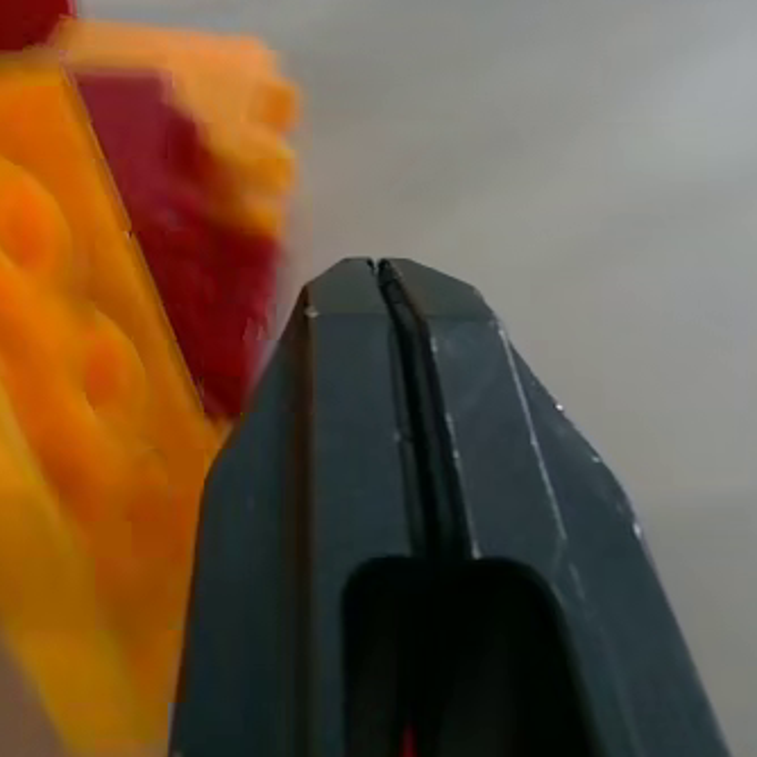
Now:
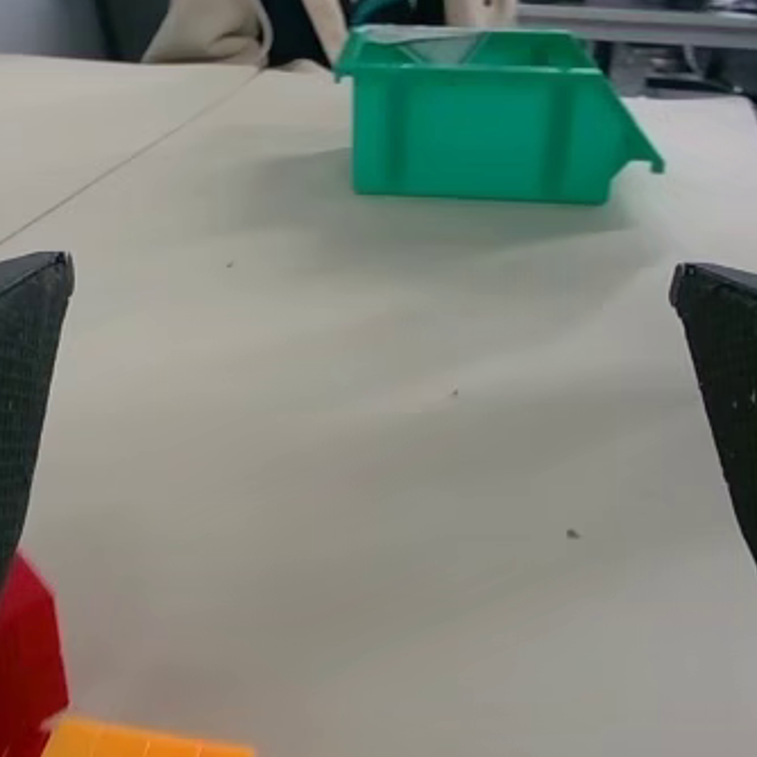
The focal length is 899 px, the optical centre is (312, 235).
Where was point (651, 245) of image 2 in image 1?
out of view
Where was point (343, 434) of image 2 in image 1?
out of view
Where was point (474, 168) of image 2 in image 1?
out of view
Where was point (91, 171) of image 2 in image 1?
out of view
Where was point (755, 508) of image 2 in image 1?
on the gripper
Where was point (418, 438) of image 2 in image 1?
out of view
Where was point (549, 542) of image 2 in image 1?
out of view
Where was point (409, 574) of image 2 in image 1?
out of view
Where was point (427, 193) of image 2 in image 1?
out of view
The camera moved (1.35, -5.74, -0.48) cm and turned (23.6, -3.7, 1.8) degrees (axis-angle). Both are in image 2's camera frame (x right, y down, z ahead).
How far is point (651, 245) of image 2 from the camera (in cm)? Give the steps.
Match in image 1: out of view, so can't triangulate
Depth by eye ≈ 43.0 cm
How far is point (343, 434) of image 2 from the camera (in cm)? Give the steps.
Match in image 1: out of view, so can't triangulate
Depth by eye ≈ 29.4 cm
